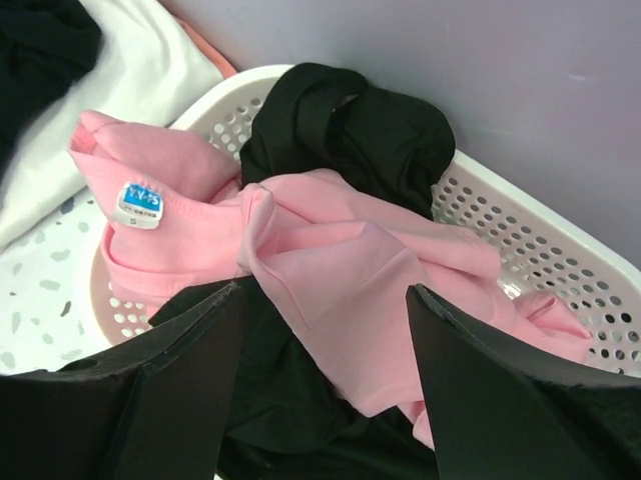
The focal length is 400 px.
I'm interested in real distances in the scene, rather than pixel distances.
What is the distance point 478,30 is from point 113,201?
214mm

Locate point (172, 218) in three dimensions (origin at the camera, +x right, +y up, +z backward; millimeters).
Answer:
(-92, 16, -233)

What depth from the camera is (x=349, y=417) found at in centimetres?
25.4

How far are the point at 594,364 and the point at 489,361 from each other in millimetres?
259

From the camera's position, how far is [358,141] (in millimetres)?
261

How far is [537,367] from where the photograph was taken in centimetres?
7.1

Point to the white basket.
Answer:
(521, 214)

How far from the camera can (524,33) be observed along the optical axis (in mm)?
178

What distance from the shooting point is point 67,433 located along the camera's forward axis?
2.11 inches

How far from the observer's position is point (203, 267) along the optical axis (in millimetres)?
239

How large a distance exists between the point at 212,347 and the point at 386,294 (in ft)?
0.403

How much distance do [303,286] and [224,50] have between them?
0.963 feet

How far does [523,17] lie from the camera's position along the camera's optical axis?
17.1 cm

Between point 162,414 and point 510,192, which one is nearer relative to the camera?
point 162,414

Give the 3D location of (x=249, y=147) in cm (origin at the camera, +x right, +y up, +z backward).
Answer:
(-6.1, 7.6, -30.4)

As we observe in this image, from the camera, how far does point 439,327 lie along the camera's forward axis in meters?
0.109

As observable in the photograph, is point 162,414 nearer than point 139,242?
Yes

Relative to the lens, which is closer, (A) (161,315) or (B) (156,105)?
(A) (161,315)

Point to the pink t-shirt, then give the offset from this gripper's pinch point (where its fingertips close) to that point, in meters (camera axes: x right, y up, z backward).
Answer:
(341, 241), offset (0.008, 0.020, -0.061)
